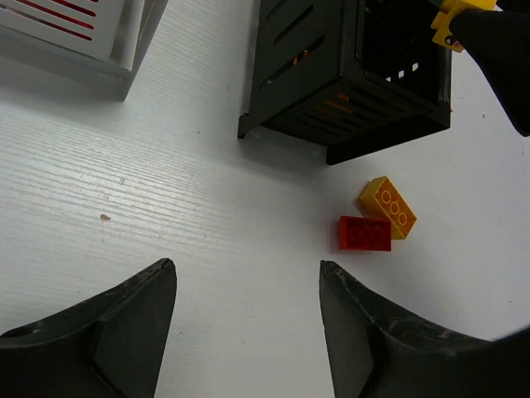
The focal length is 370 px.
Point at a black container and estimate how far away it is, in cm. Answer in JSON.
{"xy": [352, 79], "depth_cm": 21.4}
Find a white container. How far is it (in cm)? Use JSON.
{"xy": [81, 25], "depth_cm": 20.9}
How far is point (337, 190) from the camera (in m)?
0.373
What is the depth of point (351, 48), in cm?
21.4
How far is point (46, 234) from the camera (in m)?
0.243
